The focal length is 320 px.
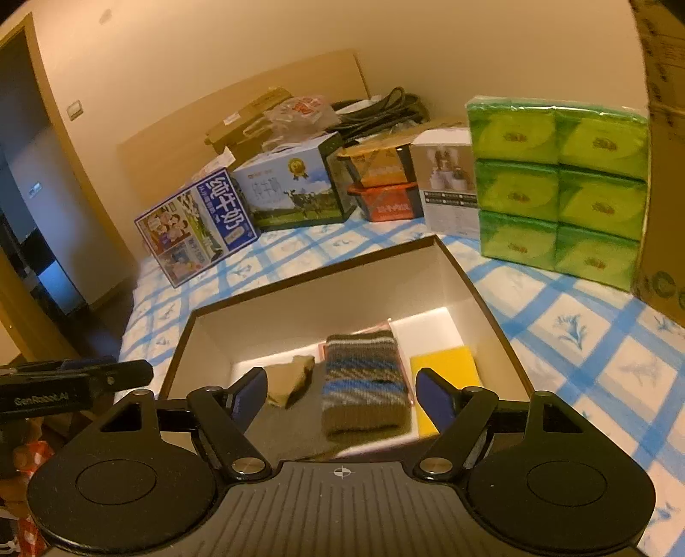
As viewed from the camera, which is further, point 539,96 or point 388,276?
point 539,96

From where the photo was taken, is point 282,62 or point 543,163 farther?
point 282,62

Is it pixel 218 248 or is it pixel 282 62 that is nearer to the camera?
pixel 218 248

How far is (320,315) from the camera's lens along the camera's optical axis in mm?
426

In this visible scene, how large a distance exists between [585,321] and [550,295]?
0.07m

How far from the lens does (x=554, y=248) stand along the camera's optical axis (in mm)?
388

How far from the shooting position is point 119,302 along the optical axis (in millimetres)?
2344

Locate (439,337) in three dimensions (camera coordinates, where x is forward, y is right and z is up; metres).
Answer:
(0.394, 0.125, -0.052)

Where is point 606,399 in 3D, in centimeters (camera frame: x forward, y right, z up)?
(23.9, 27.9, -10.9)

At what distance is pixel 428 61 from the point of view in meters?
1.01

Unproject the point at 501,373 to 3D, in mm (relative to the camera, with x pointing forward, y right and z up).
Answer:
(239, 134, -64)

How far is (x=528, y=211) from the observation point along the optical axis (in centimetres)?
39.0

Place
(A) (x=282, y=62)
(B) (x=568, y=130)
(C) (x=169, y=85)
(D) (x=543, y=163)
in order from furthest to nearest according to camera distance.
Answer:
(A) (x=282, y=62) → (C) (x=169, y=85) → (D) (x=543, y=163) → (B) (x=568, y=130)

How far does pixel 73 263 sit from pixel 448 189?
3.08 meters

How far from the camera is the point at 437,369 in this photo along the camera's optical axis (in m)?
0.32

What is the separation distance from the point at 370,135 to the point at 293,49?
0.76 metres

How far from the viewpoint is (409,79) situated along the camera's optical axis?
1.17 metres

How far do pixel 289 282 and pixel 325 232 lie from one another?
1.236 ft

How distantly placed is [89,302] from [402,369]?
3.16 metres

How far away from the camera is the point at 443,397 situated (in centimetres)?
10.2

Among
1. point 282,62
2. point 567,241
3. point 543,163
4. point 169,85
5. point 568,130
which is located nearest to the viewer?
point 568,130

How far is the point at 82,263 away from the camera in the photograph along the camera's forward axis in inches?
85.93

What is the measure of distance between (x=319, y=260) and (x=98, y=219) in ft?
4.63
